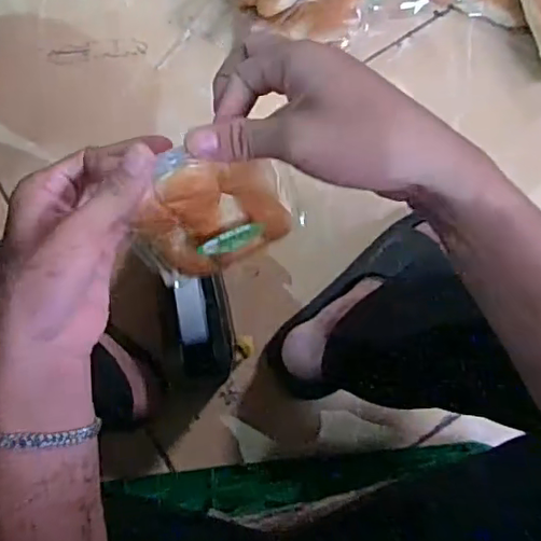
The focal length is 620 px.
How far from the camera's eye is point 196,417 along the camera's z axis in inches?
28.28

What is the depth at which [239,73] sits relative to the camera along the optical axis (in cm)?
33.1

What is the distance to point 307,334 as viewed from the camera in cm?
65.6

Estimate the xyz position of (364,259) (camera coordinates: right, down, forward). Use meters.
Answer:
(0.100, -0.015, 0.697)

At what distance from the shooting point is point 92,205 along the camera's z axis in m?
0.31

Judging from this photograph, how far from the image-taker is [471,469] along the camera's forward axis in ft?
1.72

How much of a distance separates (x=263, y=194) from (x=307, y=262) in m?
0.36

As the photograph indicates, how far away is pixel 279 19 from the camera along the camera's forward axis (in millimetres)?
696

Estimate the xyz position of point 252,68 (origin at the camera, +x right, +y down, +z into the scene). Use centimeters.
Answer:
(-1.1, -10.9, 32.6)

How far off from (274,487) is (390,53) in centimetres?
52.4

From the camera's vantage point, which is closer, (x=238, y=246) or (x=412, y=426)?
(x=238, y=246)

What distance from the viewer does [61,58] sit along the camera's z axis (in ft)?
2.36

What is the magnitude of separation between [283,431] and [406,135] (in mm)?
498

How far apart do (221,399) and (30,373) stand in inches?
16.79

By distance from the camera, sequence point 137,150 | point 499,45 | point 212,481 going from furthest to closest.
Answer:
point 499,45 > point 212,481 > point 137,150

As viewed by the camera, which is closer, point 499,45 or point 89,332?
point 89,332

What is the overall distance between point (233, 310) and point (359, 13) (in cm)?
38.1

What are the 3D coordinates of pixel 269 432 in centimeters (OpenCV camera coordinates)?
(-0.5, 18.3, 72.8)

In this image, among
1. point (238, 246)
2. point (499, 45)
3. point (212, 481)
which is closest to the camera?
point (238, 246)

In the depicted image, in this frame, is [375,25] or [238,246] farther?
[375,25]

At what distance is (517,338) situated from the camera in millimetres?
357

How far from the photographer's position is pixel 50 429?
12.95 inches

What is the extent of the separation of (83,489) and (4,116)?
52.4 cm
